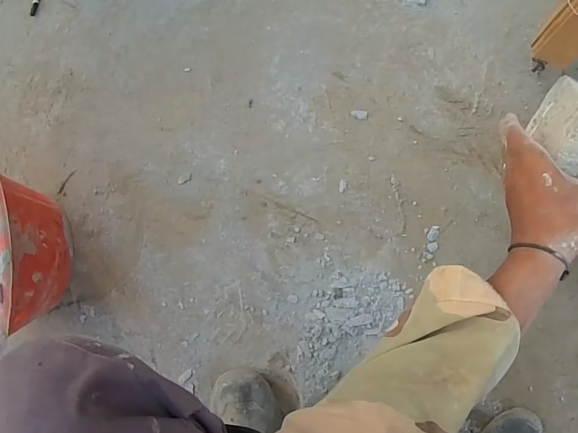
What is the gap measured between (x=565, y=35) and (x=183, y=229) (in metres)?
0.53

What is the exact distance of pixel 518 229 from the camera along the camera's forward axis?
0.950 ft

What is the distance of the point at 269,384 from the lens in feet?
1.78

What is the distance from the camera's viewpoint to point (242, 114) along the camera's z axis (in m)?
0.56

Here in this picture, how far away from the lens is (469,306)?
24.9 centimetres

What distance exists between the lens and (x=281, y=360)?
1.774 ft

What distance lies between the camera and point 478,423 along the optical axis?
1.567ft

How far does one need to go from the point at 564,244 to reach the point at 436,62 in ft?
1.12

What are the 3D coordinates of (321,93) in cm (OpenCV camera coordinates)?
(3.6, -16.1, 53.7)

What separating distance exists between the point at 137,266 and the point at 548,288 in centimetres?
53.0

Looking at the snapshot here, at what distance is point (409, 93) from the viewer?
0.51m

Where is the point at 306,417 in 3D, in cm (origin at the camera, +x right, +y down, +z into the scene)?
(0.4, 12.5, 24.3)

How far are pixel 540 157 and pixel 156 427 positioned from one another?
1.062 feet

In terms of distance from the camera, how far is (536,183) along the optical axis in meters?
0.28

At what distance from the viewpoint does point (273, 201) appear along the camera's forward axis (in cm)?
54.6

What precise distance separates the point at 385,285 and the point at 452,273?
24.8 centimetres

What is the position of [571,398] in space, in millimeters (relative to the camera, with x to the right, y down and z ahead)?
(381, 262, 448)

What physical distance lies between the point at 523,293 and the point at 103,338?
0.60 meters
